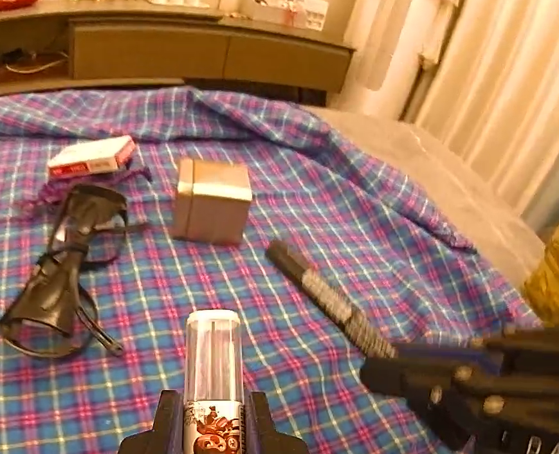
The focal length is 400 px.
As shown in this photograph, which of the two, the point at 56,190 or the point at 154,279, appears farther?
the point at 56,190

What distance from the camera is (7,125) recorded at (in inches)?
12.78

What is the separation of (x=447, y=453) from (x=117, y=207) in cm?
27.1

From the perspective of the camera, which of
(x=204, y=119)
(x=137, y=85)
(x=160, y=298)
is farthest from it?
(x=137, y=85)

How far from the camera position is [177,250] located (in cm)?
27.2

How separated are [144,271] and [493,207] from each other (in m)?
0.515

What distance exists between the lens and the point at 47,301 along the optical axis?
176 mm

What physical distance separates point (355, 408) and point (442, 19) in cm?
190.4

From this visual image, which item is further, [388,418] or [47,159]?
[47,159]

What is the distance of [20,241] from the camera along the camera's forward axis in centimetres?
23.5

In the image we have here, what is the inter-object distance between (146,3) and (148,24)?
0.219 m

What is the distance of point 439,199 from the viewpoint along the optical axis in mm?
488

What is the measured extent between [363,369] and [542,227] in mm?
1688

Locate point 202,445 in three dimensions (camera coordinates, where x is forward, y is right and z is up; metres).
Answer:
(0.099, -0.020, -0.062)

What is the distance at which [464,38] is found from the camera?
62.65 inches

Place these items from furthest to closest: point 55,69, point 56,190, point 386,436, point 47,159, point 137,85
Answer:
point 137,85 > point 55,69 > point 47,159 > point 56,190 > point 386,436

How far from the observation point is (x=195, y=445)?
0.325ft

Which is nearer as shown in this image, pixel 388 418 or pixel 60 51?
pixel 388 418

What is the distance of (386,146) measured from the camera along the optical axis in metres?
0.573

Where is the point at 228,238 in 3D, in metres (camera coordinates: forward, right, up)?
(0.285, -0.037, -0.008)

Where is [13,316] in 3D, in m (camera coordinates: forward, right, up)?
(0.162, -0.131, -0.040)

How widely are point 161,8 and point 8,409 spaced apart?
1463 mm

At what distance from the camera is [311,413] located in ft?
0.645
